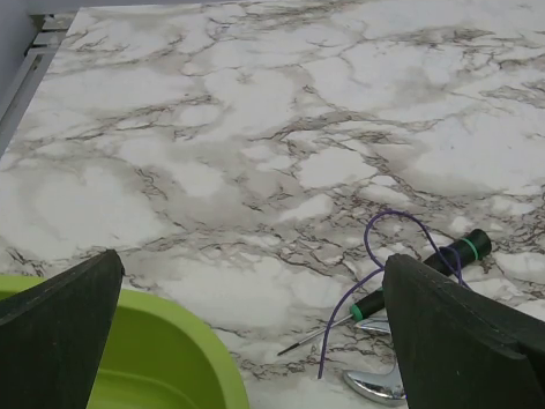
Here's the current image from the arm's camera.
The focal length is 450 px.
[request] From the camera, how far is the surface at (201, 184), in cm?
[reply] 33.7 cm
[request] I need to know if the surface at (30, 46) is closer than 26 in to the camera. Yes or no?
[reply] yes
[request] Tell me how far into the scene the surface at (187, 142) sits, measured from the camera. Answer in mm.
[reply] 365 mm
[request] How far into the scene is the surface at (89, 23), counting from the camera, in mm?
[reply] 482 mm
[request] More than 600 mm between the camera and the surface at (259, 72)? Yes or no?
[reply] no
